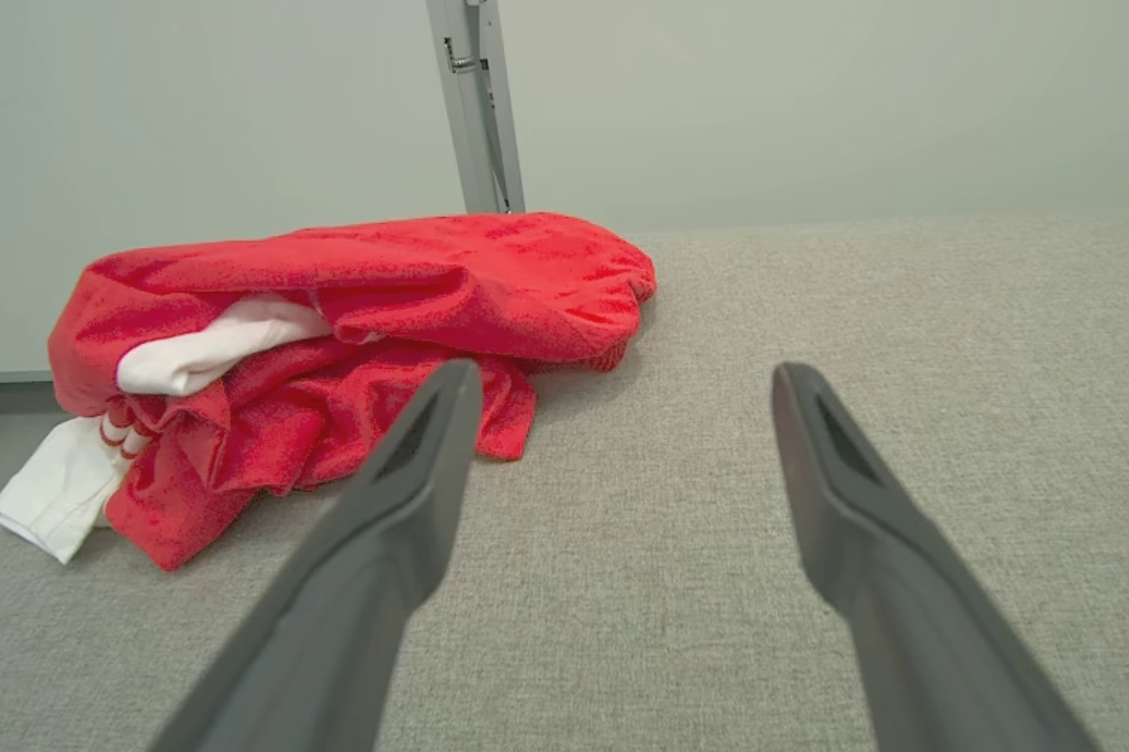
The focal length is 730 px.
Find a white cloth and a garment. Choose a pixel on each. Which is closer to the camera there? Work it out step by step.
White cloth: at (172, 367), depth ≈ 22.8 cm
Garment: at (512, 292), depth ≈ 27.9 cm
Comparison: 22.8 < 27.9
Closer to the camera: white cloth
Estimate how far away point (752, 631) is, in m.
0.22
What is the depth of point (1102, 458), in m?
0.26
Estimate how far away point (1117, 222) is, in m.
0.44
